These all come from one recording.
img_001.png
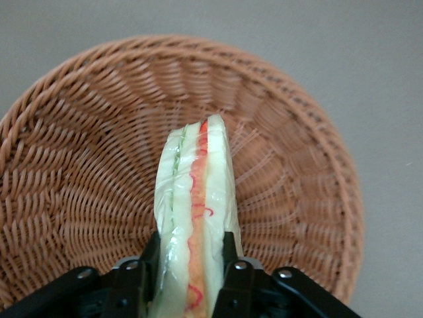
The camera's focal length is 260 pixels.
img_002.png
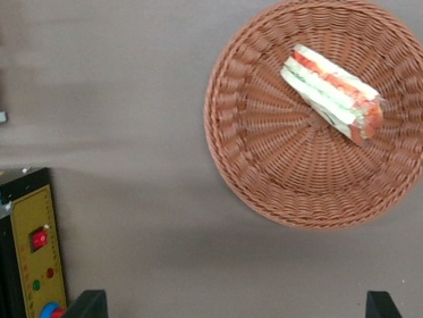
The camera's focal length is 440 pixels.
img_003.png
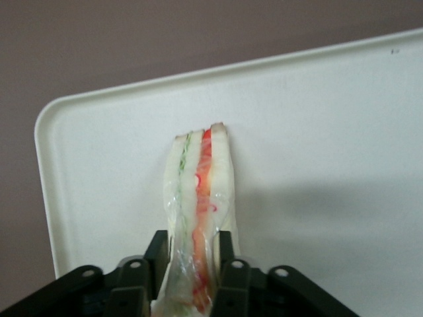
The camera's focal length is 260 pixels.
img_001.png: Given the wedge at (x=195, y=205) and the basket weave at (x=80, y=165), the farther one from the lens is the basket weave.
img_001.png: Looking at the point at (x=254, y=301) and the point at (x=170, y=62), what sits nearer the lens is the point at (x=254, y=301).
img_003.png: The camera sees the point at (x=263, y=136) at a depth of 22 cm.
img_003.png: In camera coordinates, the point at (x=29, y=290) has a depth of 25 cm.
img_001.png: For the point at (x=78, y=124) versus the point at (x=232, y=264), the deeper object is the point at (x=78, y=124).
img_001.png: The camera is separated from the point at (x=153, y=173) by 23 cm.
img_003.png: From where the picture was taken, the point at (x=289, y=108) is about 22 cm away.
